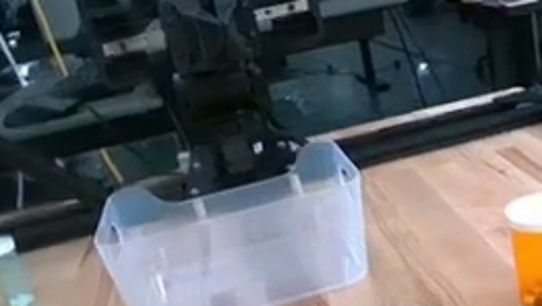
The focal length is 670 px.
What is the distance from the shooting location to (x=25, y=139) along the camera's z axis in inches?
42.64

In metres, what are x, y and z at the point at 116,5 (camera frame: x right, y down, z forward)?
(-0.125, -0.121, 0.594)

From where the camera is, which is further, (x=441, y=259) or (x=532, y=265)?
(x=441, y=259)

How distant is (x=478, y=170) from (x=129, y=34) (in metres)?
0.350

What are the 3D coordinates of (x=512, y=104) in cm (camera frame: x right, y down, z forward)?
(29.4, -6.0, 79.2)

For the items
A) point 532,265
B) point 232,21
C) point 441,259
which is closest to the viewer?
point 532,265

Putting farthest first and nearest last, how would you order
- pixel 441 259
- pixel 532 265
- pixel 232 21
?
pixel 232 21, pixel 441 259, pixel 532 265

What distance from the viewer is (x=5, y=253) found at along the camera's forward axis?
584 mm

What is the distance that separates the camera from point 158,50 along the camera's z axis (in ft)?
1.817

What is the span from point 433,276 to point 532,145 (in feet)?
0.911

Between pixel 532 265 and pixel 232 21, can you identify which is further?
pixel 232 21

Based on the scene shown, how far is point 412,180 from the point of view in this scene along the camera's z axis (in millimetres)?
667

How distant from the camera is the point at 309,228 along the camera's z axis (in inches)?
19.13

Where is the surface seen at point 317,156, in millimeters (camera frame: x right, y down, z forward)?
(42, 3, 574)

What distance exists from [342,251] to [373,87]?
310.0 centimetres

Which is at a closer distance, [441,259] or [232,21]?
[441,259]

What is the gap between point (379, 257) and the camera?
0.524 meters

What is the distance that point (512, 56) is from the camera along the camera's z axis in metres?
2.741

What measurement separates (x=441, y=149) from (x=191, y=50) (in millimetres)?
325

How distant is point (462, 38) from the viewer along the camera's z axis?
3557mm

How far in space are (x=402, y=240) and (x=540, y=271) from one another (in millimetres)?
168

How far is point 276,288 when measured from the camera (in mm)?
498

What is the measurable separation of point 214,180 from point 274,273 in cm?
11.1
